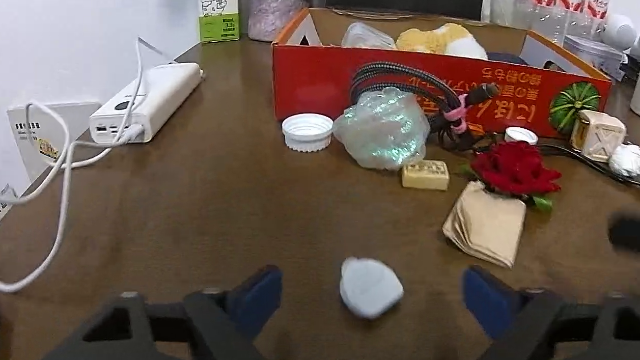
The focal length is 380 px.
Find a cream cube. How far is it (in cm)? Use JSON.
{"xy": [597, 133], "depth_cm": 30.8}
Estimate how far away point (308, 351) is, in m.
0.155
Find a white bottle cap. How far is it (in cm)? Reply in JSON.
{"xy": [306, 131], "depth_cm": 29.2}
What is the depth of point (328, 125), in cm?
30.1
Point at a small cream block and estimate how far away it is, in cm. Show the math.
Pixel: (425, 175)
Edges: (399, 173), (449, 176)
Size in pixels = √((449 − 399)² + (176 − 173)²) = 50 px
Physical size ≈ 3.4 cm
Distance from the camera = focal length × physical size ÷ size in pixels = 380 × 3.4 ÷ 50 = 25.8 cm
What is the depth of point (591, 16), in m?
0.623
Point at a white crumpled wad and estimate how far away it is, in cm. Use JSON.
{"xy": [631, 162], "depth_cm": 29.1}
